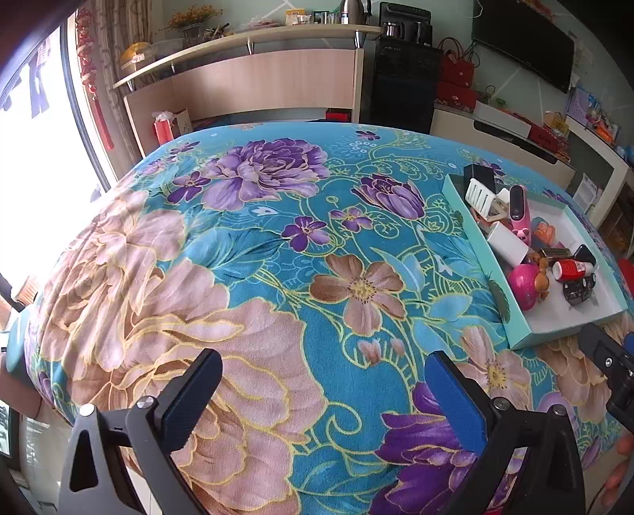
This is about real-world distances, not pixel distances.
distance from pixel <281, 172> to pixel <438, 115>?
=> 1.244 metres
Is pixel <438, 115> or is pixel <246, 140> the farther one from the camera?
=> pixel <438, 115>
Let me know the depth of pixel <139, 312>.
=> 0.175 metres
